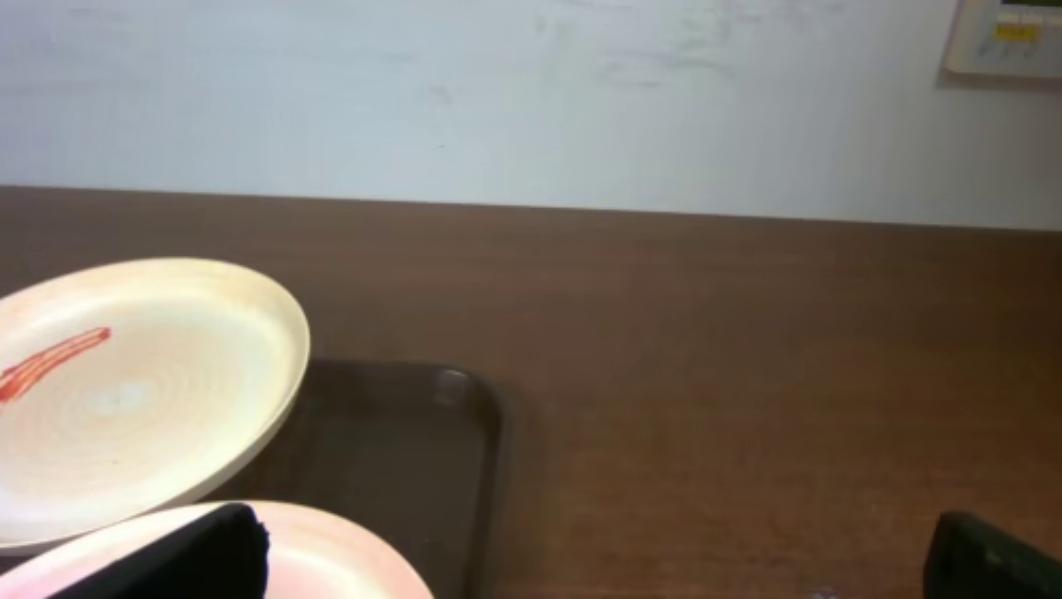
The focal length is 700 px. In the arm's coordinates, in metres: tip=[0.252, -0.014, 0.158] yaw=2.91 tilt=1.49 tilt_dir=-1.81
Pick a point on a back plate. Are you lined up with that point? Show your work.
Back plate: at (107, 398)
Spot straight below the gripper: below the picture
Gap right in the picture ~ -0.237 m
Gap up in the picture ~ 0.209 m
Picture right, in the arm's axes = (cos(yaw), sin(yaw)) = (cos(2.91), sin(2.91)) = (-0.973, 0.230)
Picture up, in the arm's axes = (-sin(yaw), cos(yaw)) = (-0.230, -0.973)
Move = gap right * picture right + gap up * picture up = -0.237 * (-0.973, 0.230) + 0.209 * (-0.230, -0.973) = (0.183, -0.258) m
Goal = tip + move = (0.252, -0.014) + (0.183, -0.258) = (0.435, -0.272) m
Distance to move = sqrt(0.183**2 + (-0.258)**2) = 0.316 m
Lined up (within 0.02 m)? 0.316 >= 0.02, so no
